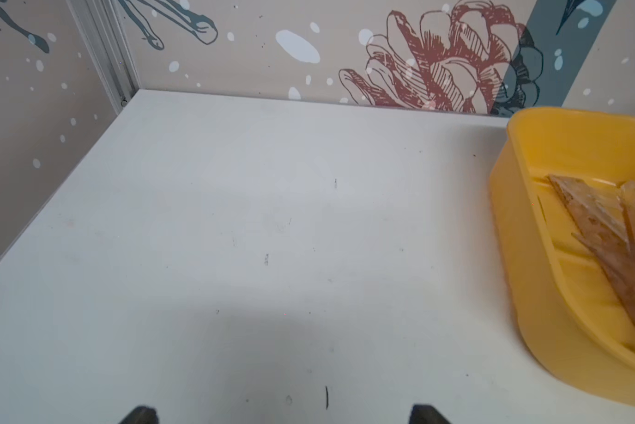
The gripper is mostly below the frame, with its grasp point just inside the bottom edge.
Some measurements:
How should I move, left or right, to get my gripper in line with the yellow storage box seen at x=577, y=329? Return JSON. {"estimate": "right"}
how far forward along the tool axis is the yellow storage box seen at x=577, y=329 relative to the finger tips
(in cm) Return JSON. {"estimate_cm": 8}
